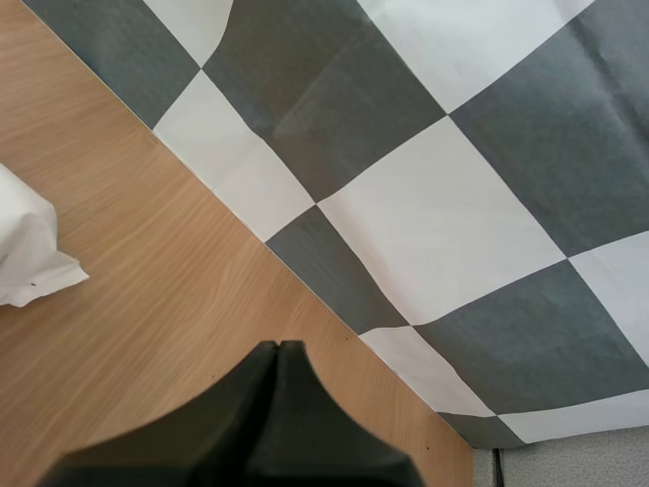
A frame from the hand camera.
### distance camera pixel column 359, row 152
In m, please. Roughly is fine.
0.31

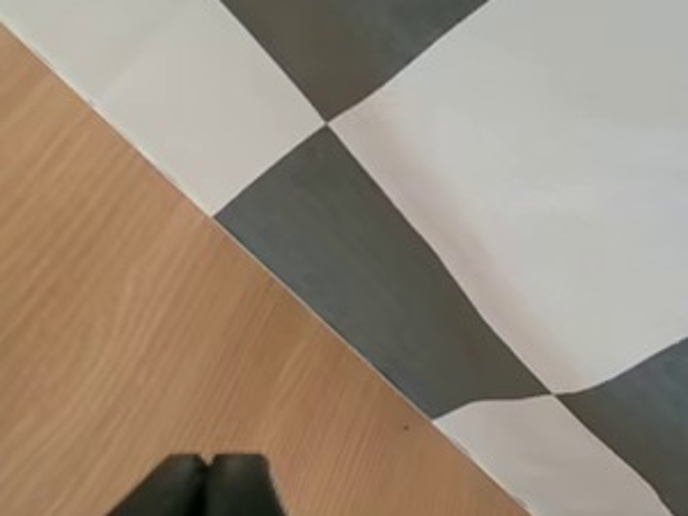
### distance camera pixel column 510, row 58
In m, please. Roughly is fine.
0.30

